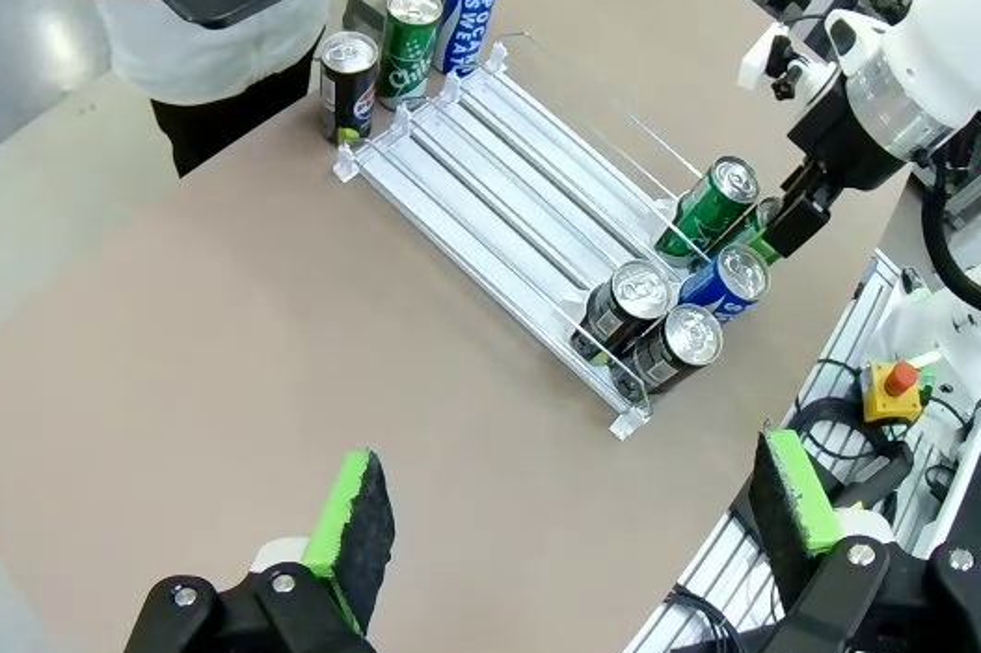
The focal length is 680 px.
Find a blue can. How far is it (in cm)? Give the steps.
Position in the image: (732, 281)
Edge pixels: (708, 264), (747, 308)
Apparent size = sqrt((747 - 708)^2 + (308 - 264)^2) = 59 px
Actual size ≈ 4.9 cm
Depth = focal length * actual size / apparent size = 680 * 4.9 / 59 = 56.5 cm
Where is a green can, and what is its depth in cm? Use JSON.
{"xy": [414, 10], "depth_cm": 58.9}
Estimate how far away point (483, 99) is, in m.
0.722
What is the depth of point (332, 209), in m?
0.626
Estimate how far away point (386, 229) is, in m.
0.632
